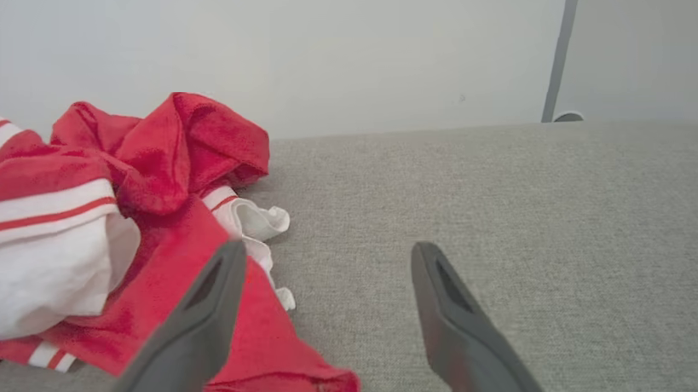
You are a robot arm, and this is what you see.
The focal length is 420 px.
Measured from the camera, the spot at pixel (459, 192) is 27.8 cm away.
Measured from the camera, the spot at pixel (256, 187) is 29.7 cm away.
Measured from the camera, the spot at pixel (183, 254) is 18.4 cm away.
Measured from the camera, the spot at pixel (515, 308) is 20.1 cm away.
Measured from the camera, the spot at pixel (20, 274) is 14.6 cm away.
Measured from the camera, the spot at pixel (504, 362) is 7.6 cm away.
